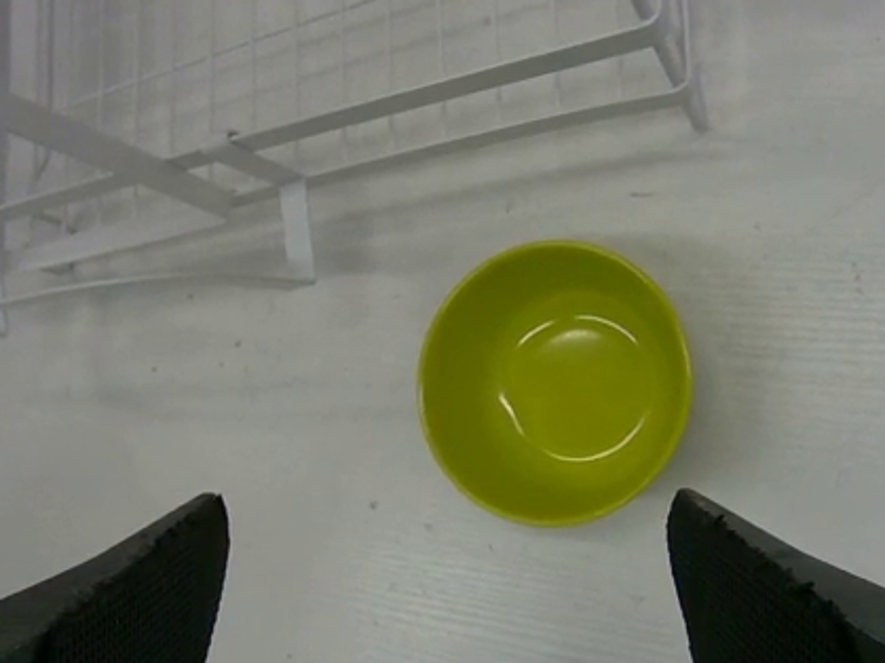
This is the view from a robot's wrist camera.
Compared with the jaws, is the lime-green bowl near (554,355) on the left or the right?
right

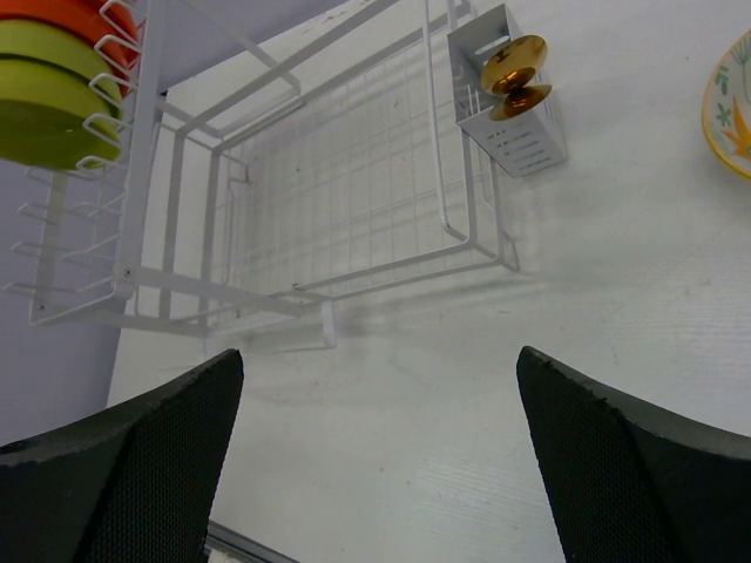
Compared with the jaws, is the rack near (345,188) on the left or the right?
left

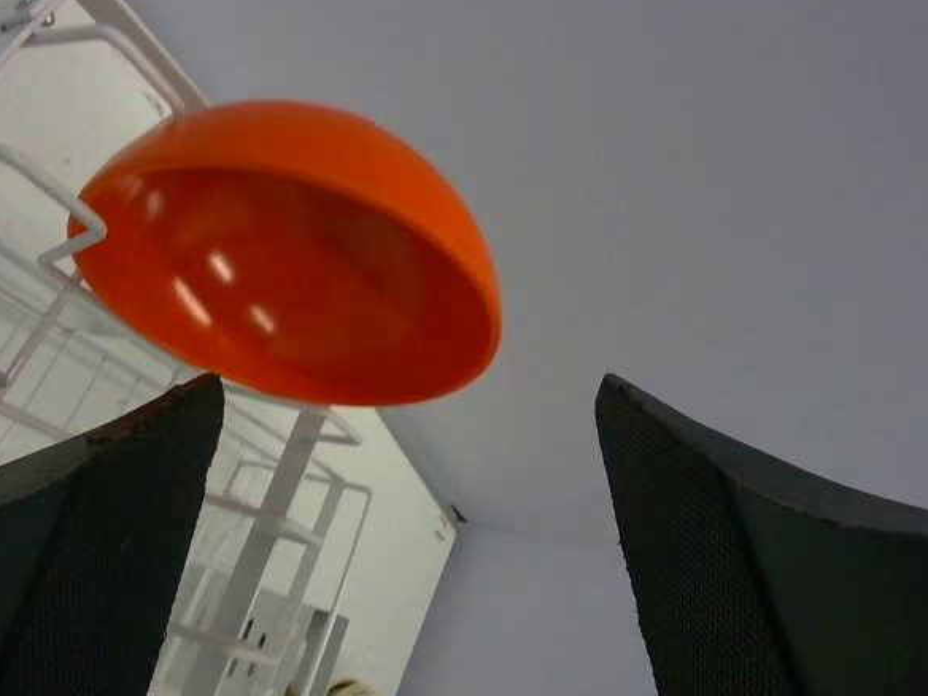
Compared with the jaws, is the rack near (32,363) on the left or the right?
left

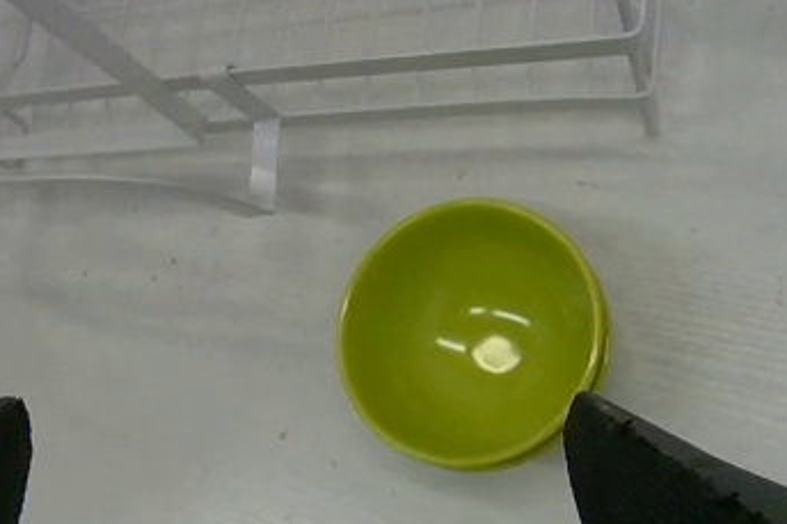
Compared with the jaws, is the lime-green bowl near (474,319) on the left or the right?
right

